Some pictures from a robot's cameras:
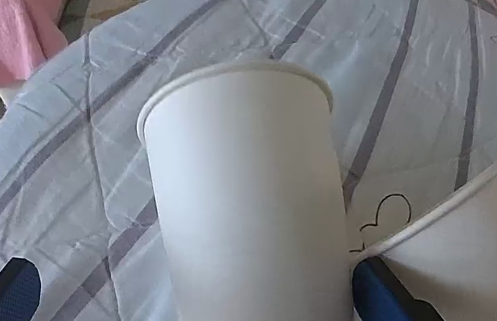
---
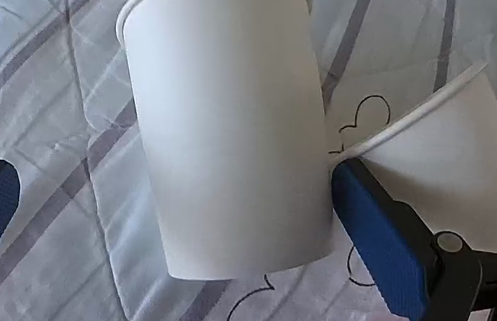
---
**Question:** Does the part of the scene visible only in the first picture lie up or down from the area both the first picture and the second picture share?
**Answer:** up

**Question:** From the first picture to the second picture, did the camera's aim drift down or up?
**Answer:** down

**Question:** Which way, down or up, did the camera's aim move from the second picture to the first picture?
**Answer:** up

